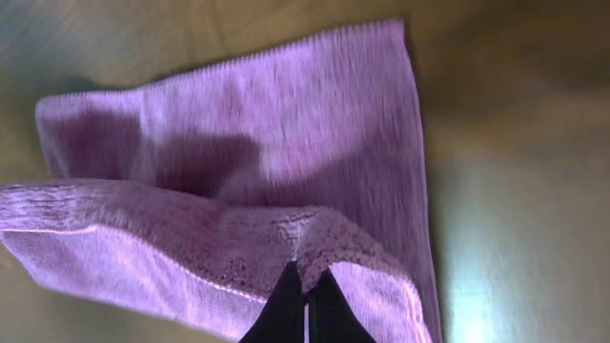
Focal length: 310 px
Which sits further from the lens, the surface at (323, 98) or the surface at (78, 199)? Format: JSON
Answer:
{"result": "surface at (78, 199)"}
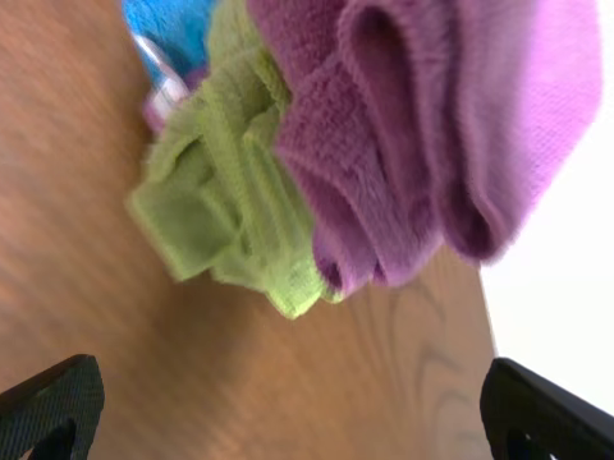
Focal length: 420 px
Which sits further from the lens, the surface at (546, 400) or the surface at (537, 145)? Format: JSON
Answer:
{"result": "surface at (537, 145)"}
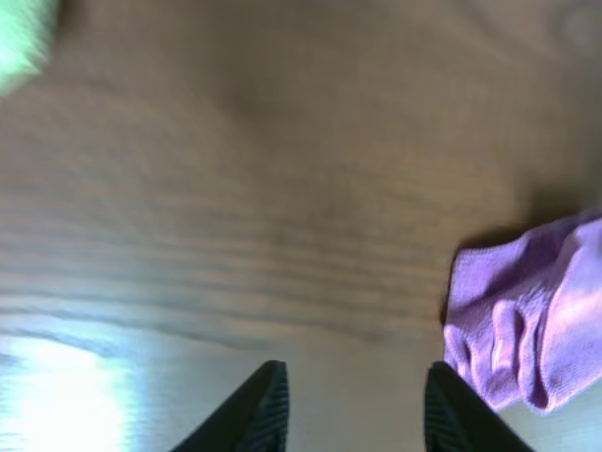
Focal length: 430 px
Which sits further from the lens, the surface at (500, 177) or the surface at (189, 271)? Format: JSON
Answer:
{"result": "surface at (500, 177)"}
